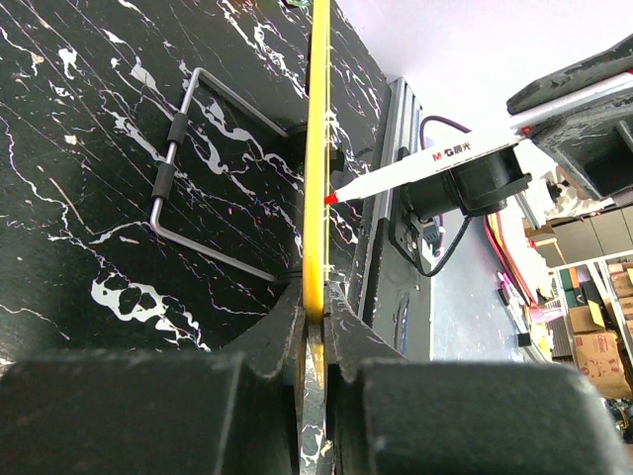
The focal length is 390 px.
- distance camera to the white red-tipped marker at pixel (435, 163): 146 millimeters
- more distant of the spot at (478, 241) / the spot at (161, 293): the spot at (478, 241)
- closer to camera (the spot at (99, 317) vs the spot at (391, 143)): the spot at (99, 317)
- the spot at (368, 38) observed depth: 667 millimeters
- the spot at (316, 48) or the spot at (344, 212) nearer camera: the spot at (316, 48)
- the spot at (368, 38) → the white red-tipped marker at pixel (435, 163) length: 615 millimeters
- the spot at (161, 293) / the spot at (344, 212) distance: 240 millimeters
